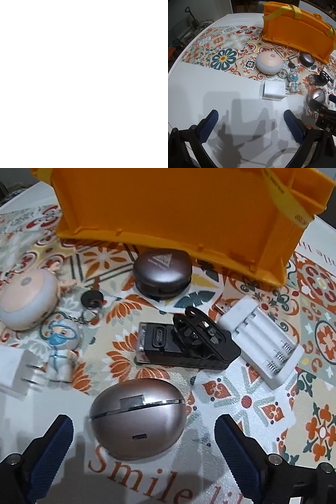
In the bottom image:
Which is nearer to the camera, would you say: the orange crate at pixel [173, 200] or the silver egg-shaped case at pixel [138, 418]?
the silver egg-shaped case
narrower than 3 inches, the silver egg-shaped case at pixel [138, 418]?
yes
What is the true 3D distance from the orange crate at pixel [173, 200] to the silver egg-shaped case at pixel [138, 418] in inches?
7.3 inches
